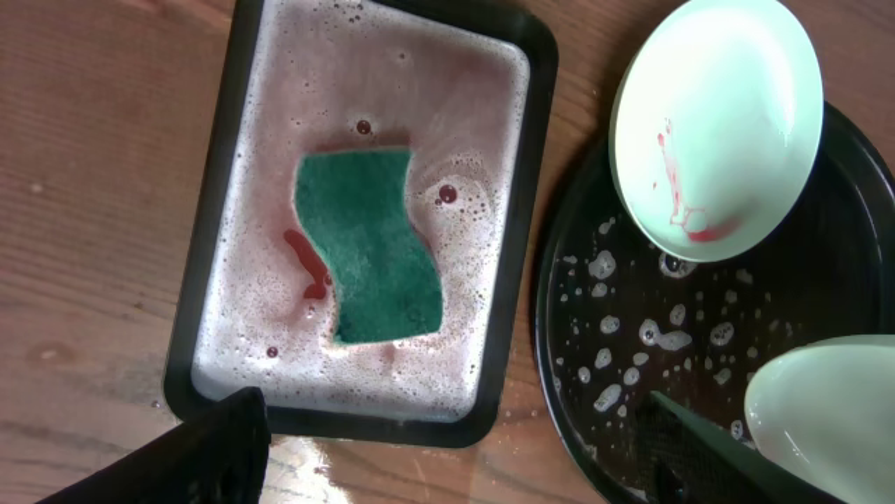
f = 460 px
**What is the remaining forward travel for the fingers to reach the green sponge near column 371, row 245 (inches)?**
6.8 in forward.

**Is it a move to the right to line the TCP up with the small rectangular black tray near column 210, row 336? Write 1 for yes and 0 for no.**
0

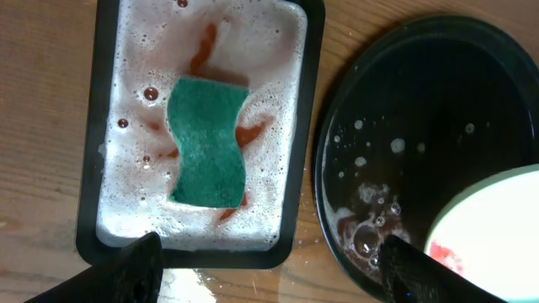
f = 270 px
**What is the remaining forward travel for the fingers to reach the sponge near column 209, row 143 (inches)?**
6.1 in forward.

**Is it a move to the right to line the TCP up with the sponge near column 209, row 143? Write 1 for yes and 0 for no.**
0

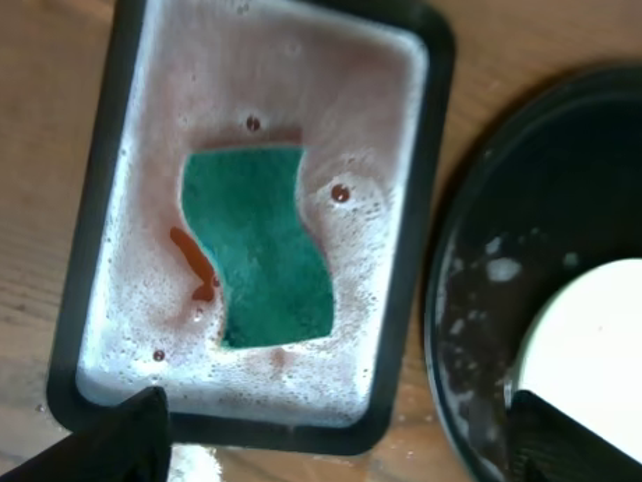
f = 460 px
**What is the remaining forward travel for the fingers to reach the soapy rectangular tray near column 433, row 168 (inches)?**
8.9 in forward.

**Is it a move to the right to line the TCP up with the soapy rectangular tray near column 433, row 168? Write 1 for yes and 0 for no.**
1

